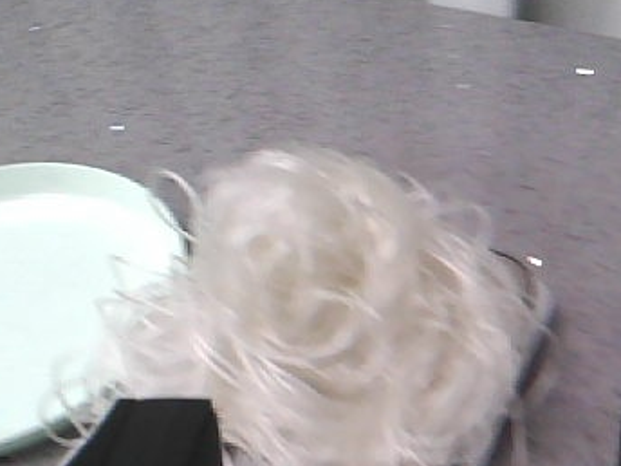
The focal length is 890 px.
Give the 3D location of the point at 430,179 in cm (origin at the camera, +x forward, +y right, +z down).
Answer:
(50.9, 6.9, -3.1)

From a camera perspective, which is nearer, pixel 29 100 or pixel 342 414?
pixel 342 414

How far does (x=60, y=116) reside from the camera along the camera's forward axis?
0.580 metres

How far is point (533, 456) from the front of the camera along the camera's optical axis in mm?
377

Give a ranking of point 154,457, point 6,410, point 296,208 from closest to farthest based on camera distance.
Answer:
point 154,457
point 296,208
point 6,410

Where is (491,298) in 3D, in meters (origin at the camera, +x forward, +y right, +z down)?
(0.341, 0.070, 0.026)

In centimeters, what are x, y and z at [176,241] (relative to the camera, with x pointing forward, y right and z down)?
(45.6, -6.7, 0.4)

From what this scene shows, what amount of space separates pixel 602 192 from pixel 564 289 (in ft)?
0.265

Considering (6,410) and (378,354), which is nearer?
(378,354)

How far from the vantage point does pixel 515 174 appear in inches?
19.99

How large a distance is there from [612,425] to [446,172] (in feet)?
0.608

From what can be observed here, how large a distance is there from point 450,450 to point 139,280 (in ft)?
0.638

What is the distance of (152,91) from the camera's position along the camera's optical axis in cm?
59.3

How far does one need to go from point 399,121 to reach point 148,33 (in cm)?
20.8

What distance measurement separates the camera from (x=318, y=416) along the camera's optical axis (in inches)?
12.73

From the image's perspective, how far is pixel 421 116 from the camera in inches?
21.82

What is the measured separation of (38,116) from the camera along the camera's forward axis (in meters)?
0.580

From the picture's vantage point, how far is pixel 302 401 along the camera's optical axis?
32.2cm

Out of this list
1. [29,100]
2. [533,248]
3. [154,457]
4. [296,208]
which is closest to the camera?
[154,457]

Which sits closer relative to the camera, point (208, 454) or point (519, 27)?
point (208, 454)

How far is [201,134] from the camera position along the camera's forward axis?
0.555 meters

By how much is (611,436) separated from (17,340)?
0.276 metres

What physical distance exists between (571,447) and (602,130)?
8.99 inches
